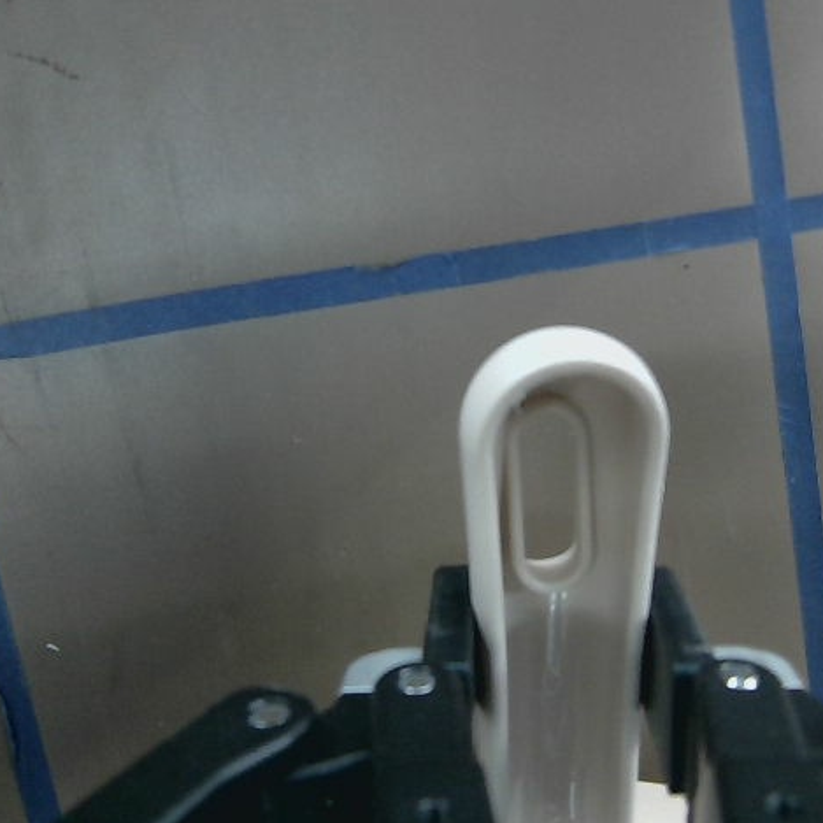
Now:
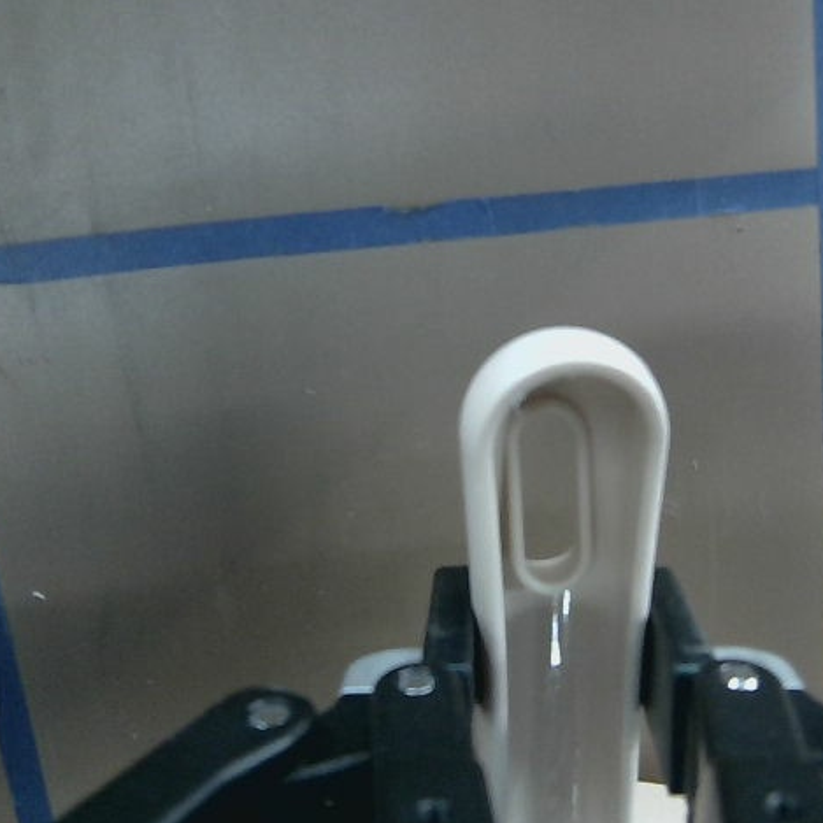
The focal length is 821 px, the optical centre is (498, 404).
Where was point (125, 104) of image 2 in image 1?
[114, 188]
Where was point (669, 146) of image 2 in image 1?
[615, 194]
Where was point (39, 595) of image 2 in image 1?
[53, 647]
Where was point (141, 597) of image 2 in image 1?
[148, 644]
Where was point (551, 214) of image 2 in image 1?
[511, 264]
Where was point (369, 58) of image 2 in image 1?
[334, 133]
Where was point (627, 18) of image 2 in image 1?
[567, 82]
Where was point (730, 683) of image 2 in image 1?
on the gripper
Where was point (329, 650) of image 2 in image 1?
[328, 684]
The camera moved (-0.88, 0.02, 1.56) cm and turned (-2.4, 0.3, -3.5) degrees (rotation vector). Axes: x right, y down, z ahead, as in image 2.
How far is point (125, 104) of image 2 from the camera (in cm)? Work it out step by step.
Match in image 1: (114, 188)
Lens distortion: small
With the camera's turn undone = (114, 188) rotated by (2.4, -0.3, 3.5) degrees = (119, 127)
Shift in y = 127 − 104 = 23 px
Pixels from centre = 127 − 404 = -277 px
Depth = (focal length × move down − pixels from centre × move ahead) / shift = (821 × 0.02 − (-277) × 1.56) / 23 = (16.42 − (-432.12)) / 23 = 448.54 / 23 = 19.5 cm
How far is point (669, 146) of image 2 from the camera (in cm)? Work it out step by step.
Match in image 1: (615, 194)
Lens distortion: small
With the camera's turn undone = (615, 194) rotated by (2.4, -0.3, 3.5) degrees = (626, 165)
Shift in x = 626 − 669 = -43 px
Pixels from centre = 626 − 498 = 128 px
Depth = (focal length × move right − pixels from centre × move ahead) / shift = (821 × (-0.88) − 128 × 1.56) / (-43) = (-722.48 − 199.68) / (-43) = -922.16 / (-43) = 21.4 cm
